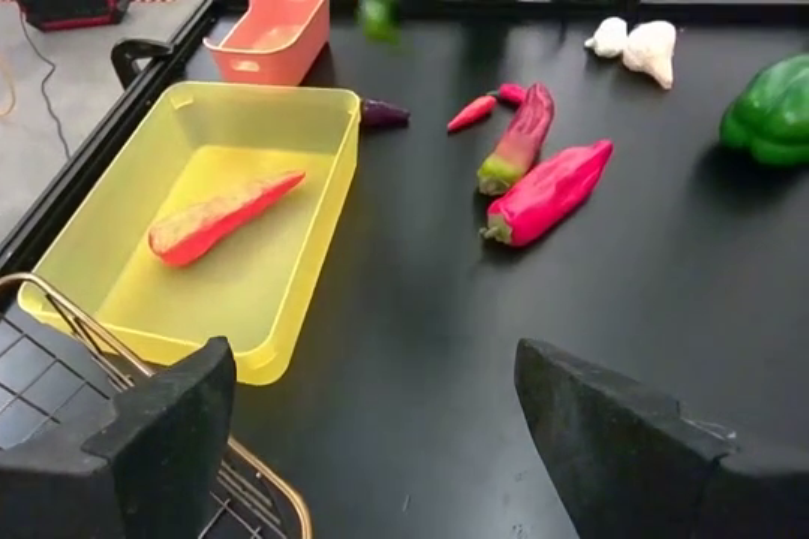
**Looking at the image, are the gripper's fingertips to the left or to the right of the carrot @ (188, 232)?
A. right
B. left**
A

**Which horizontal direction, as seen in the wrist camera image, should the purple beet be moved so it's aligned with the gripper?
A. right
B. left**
B

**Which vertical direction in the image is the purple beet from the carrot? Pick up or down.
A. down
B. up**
B

